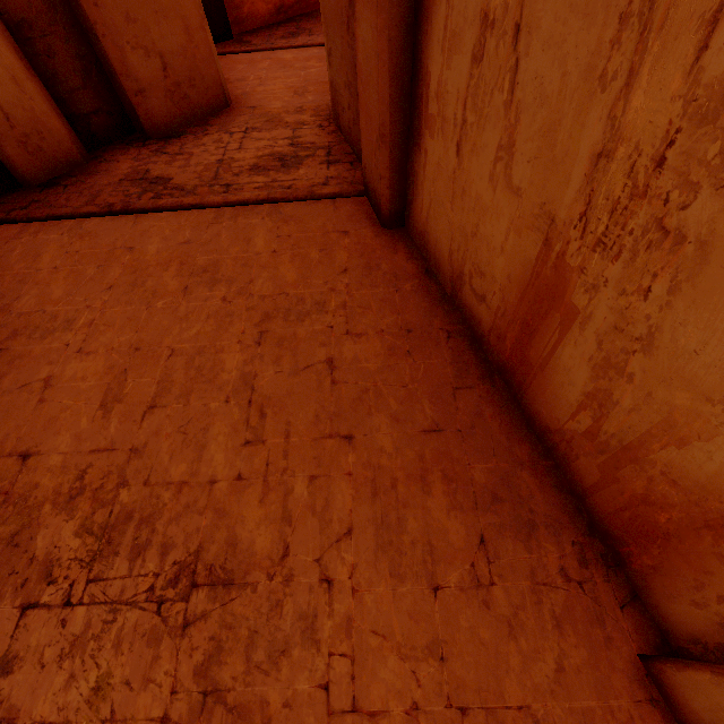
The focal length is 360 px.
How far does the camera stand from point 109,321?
4160 millimetres

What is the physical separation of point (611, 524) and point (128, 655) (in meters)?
3.37

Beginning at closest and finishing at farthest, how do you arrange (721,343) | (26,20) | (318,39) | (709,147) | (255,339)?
(709,147) < (721,343) < (255,339) < (26,20) < (318,39)

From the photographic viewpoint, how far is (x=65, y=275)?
4.68 m

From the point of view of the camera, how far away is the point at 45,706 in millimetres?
2279

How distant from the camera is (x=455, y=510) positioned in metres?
2.79

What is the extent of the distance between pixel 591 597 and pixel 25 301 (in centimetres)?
645

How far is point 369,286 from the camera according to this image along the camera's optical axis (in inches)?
166

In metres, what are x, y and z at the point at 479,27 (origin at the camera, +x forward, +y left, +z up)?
(2.38, -0.77, 2.20)

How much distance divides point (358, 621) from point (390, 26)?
15.5 feet

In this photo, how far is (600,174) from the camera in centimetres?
183

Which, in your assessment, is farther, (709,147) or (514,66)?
(514,66)

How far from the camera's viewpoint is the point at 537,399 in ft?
9.61

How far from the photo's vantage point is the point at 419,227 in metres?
4.37

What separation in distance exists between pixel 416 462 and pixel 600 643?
1.59m

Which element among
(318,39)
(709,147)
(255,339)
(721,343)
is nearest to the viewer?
(709,147)

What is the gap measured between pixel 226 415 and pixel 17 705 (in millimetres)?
2195

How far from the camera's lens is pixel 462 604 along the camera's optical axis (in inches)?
96.3

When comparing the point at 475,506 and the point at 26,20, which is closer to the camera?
the point at 475,506

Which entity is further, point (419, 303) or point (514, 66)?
point (419, 303)

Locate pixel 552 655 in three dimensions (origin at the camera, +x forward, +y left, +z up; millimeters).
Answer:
(2270, -1195, -1840)

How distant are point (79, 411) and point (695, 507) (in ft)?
15.5

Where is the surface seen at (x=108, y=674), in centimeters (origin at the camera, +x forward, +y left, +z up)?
(235, 165, -203)
